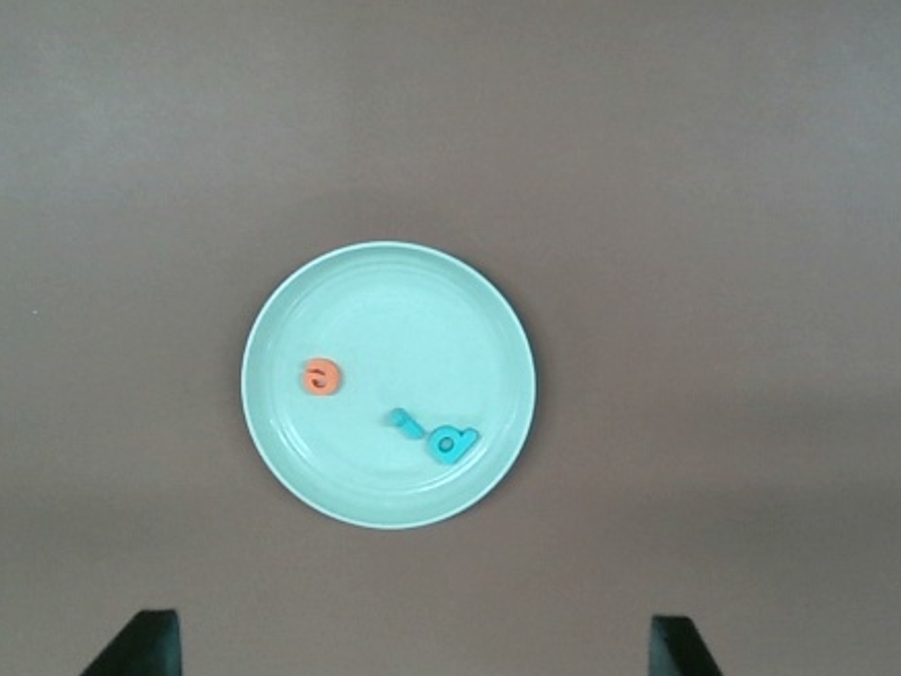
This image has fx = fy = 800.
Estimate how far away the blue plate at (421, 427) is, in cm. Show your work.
True size ≈ 19.9 cm
Edges: (242, 385), (535, 385)
Size in pixels = 535 − 242 = 293 px
Depth = focal length × true size / size in pixels = 800 × 19.9 / 293 = 54.3 cm
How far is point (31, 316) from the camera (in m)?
0.561
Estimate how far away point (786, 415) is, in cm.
56.5
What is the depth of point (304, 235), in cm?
55.0
